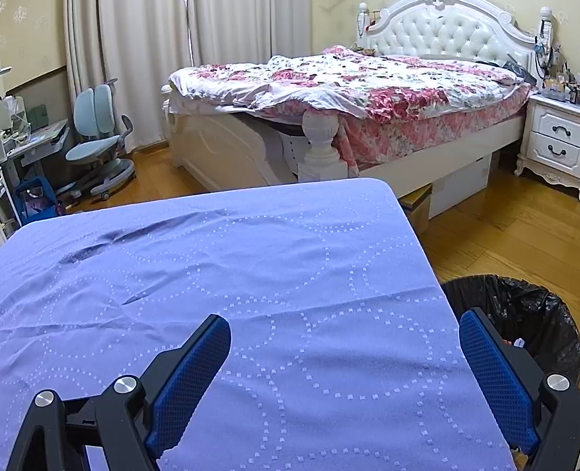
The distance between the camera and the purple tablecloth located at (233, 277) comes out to 34.2 centimetres.
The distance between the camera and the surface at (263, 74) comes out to 134.2 centimetres.
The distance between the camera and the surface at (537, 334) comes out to 37.8 centimetres.
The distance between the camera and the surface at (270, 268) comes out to 34.5 centimetres.
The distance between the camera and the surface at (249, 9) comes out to 259.6 centimetres.
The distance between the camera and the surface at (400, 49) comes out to 244.0 centimetres.
